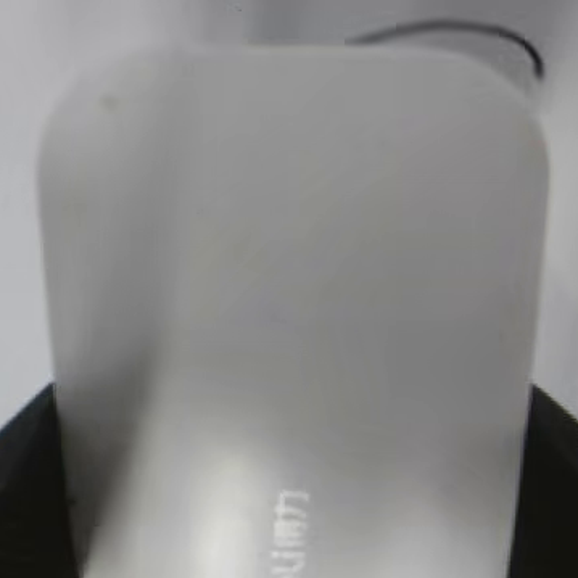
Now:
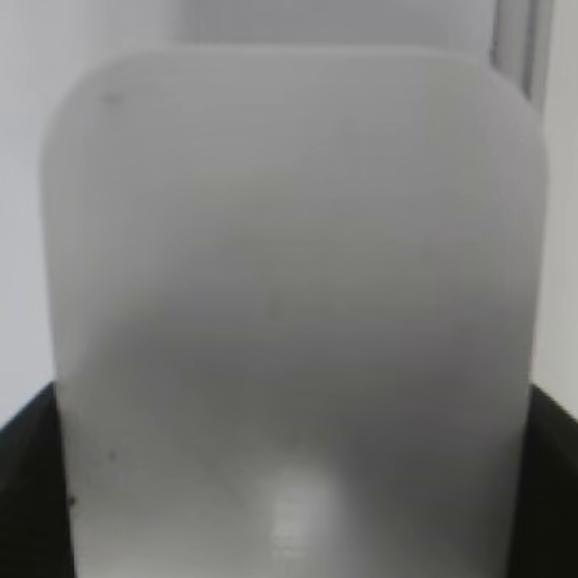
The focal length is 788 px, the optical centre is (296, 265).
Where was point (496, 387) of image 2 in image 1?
moved
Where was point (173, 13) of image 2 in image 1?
out of view
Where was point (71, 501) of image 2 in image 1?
on the gripper
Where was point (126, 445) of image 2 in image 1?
moved
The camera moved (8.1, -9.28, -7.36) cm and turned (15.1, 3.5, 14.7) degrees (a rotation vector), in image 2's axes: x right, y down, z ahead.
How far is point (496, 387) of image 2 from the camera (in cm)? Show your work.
Match in image 1: it moved, so can't triangulate
Depth by eye ≈ 10.4 cm
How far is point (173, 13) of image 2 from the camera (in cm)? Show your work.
Match in image 1: out of view, so can't triangulate
Depth by eye ≈ 23.5 cm
